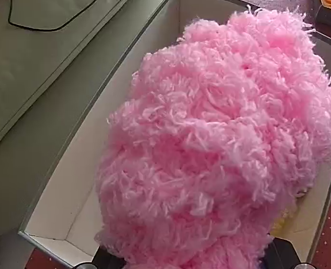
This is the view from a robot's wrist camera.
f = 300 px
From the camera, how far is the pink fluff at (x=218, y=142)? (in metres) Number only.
0.069

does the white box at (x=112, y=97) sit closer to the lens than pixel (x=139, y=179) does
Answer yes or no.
No

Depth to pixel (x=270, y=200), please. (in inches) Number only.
2.9

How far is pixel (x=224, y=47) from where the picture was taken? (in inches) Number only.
3.5

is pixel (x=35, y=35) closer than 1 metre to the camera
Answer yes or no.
Yes

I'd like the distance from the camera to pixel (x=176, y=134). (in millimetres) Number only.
73

